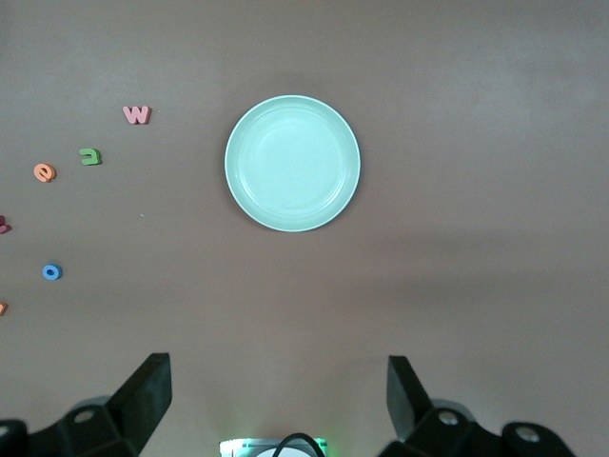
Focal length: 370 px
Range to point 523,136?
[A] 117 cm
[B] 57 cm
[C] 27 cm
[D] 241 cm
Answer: B
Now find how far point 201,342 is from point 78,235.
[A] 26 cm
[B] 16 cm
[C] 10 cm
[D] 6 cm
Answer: A
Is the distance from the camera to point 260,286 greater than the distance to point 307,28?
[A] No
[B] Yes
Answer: B
